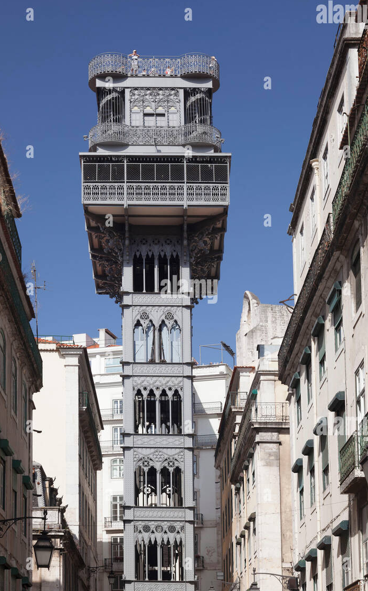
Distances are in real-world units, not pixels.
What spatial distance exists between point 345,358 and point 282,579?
16.7 meters

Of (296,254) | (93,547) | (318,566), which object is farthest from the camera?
(93,547)

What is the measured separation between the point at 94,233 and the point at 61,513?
16.2 meters

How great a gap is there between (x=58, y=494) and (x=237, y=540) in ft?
27.8

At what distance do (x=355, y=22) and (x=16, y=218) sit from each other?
11.3 metres

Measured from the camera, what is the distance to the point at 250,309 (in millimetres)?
71416

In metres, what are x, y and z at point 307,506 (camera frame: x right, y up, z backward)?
(3.44, -5.86, -31.96)

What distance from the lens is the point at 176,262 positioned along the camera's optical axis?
57317 mm

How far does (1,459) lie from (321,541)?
8297 millimetres

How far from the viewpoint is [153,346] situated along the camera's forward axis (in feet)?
183

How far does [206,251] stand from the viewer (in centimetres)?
5795

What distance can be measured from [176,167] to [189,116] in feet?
11.4

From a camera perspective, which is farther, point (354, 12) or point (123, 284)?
point (123, 284)

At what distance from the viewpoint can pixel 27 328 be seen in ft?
111

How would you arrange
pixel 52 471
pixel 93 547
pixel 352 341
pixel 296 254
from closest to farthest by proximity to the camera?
pixel 352 341 → pixel 296 254 → pixel 52 471 → pixel 93 547

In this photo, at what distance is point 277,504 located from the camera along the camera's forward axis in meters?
43.0

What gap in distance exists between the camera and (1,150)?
2943 centimetres

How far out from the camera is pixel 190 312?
56.3 m

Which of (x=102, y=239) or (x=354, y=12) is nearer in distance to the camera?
(x=354, y=12)

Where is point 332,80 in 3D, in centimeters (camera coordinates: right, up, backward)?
(365, 528, -2832)

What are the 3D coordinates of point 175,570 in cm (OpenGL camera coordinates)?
(-41, -1245, -5193)

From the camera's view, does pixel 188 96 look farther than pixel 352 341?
Yes

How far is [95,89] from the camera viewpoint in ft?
192
